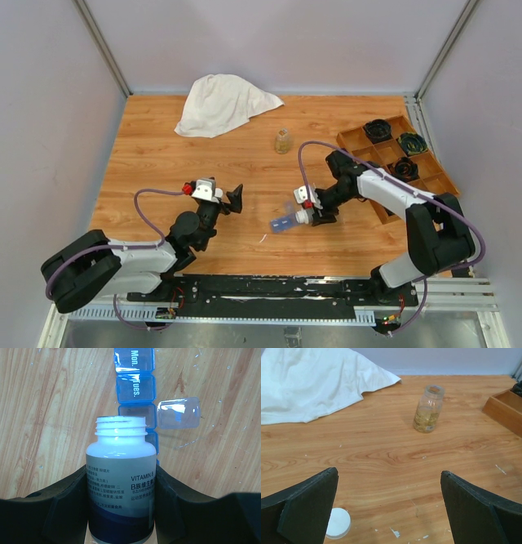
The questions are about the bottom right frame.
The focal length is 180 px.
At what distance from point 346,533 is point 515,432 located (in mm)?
458

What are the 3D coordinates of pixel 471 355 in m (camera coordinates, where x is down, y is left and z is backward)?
(-0.329, -0.289, -0.673)

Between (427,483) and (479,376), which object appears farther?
(479,376)

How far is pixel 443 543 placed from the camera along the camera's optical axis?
25.2 cm

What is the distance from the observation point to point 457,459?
37.3cm

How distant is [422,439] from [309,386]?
11.41 inches

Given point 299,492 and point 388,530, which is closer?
point 299,492

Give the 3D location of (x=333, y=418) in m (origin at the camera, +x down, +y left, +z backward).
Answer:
(-0.061, 0.131, -0.412)

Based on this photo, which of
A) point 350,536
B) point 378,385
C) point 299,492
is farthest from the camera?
point 378,385

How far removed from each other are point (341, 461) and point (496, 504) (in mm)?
287

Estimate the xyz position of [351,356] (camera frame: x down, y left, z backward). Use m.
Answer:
(-0.237, 0.106, -0.486)

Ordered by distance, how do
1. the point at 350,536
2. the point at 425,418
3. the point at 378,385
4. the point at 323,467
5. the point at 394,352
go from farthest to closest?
1. the point at 394,352
2. the point at 378,385
3. the point at 425,418
4. the point at 323,467
5. the point at 350,536

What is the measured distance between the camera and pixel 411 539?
0.250m

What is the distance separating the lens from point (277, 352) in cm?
42.7

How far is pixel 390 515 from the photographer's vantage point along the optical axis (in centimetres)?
27.1

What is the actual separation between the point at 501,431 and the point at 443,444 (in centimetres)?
17.8

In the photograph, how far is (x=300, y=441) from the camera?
35.1 centimetres

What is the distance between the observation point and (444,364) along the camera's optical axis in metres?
0.666

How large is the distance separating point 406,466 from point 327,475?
22.6 cm

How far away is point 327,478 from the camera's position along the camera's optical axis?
12.9cm

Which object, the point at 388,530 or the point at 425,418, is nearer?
the point at 388,530

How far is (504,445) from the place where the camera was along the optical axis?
42.4 centimetres

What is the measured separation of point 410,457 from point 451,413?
21.0cm
